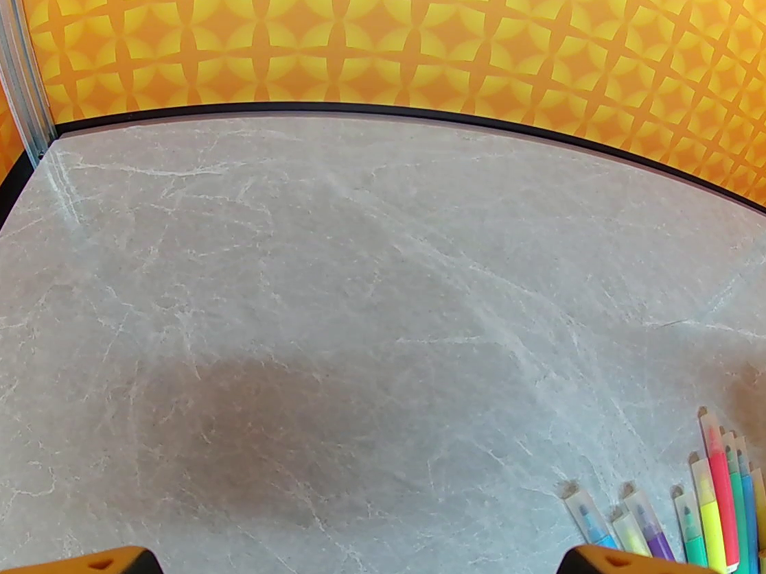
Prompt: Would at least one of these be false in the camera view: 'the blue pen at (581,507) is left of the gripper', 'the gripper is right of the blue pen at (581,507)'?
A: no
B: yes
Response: B

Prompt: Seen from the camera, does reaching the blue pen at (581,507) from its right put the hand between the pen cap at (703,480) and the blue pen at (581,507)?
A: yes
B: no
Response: A

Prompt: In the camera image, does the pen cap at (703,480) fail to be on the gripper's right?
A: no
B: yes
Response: A

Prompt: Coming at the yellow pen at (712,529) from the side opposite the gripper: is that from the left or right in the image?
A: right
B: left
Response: A

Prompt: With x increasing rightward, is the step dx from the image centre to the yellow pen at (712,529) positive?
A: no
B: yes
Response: B

